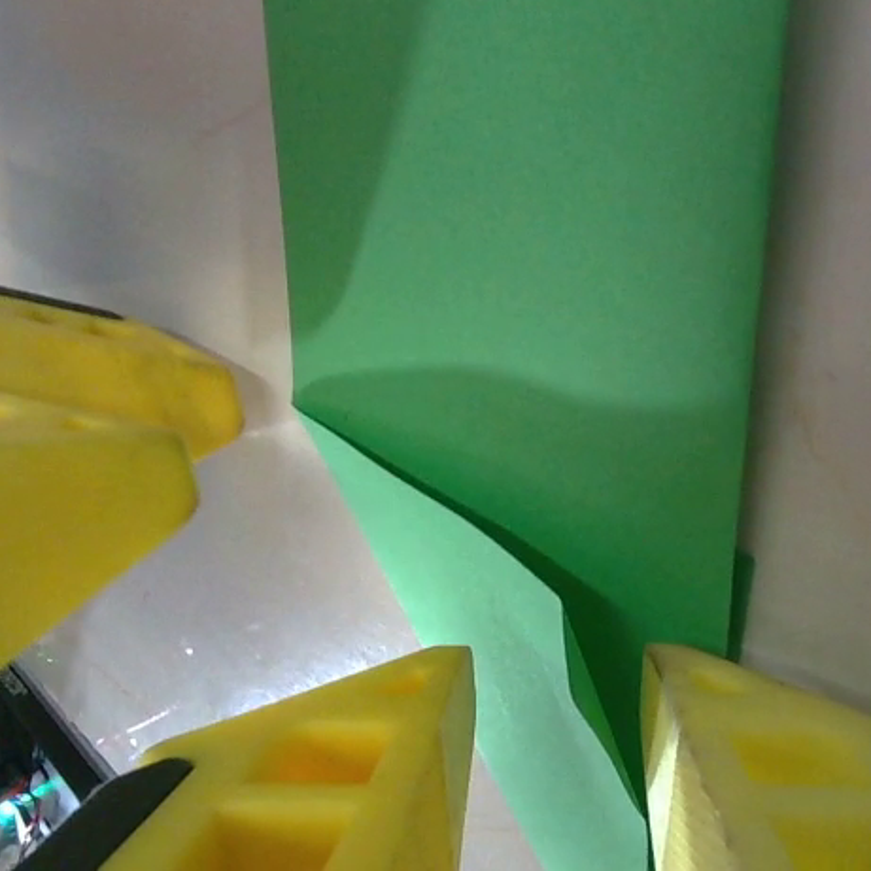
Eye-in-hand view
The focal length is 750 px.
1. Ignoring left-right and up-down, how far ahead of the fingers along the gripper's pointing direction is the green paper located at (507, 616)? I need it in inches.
Roughly 1 inch
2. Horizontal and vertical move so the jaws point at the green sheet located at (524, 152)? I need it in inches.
Left: 0 inches, up: 2 inches
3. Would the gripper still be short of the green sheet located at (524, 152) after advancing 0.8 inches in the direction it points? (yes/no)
Yes
